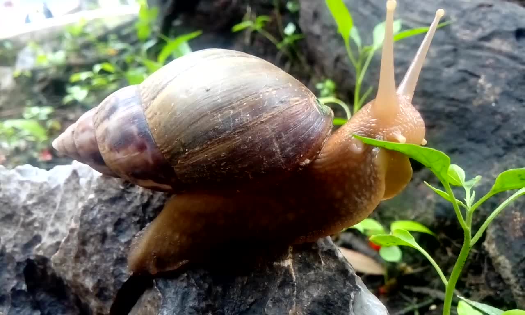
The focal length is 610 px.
**Find out if the spiral shell at (202, 124) is farther than 7 inches from the camera**
No

**Between the spiral shell at (202, 124) and the spot at (133, 97), how far is it? Give it in inches.**
~0.9 inches

**I need the actual distance from the spot at (387, 156) to the spot at (84, 260), not the on-screen one. Give it in inches.**
~3.4 inches

**For this image, determine the depth of the spot at (84, 260). Give it in inches.**
~6.6 inches

**I'd like the distance from the camera to the spot at (387, 156). Give it in inches.**
~6.2 inches

**How far from the camera would you say the spot at (133, 97) is? Give it in inches.**
~6.1 inches

**Estimate the distance between the camera and the spot at (100, 268). Give it in inches.**
~6.5 inches

